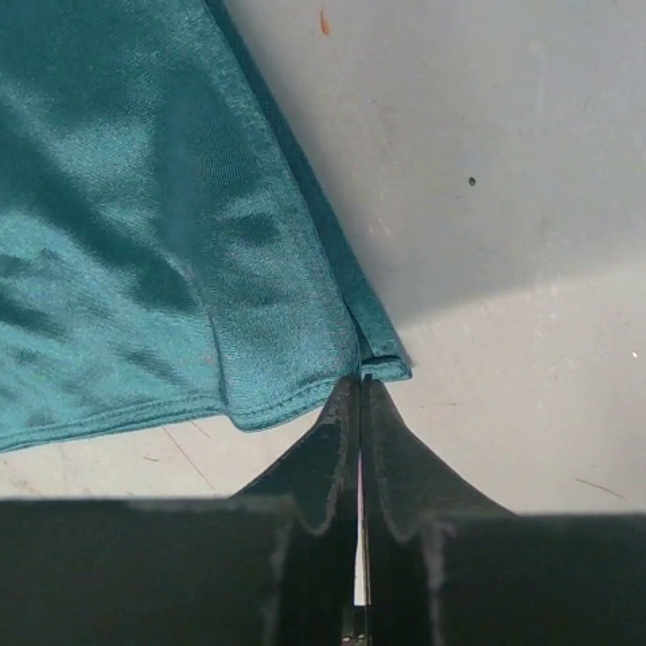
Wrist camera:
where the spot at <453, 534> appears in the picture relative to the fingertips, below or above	below
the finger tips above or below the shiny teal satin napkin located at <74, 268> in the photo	below
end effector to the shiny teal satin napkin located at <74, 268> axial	41 millimeters
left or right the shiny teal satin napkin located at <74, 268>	left
